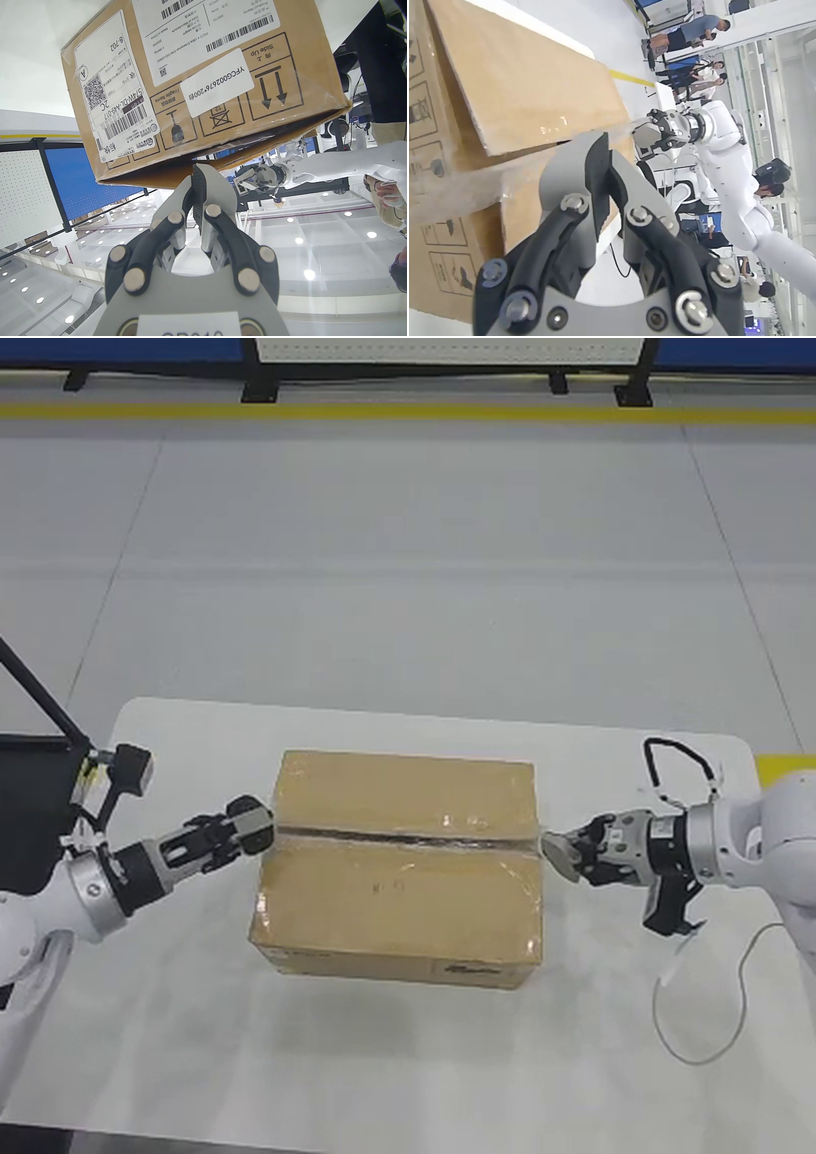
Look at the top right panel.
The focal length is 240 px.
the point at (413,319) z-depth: 9.4 in
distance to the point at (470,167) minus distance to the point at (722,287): 3.3 in
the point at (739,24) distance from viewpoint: 162.4 in
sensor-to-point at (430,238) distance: 6.6 in
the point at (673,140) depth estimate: 17.2 in
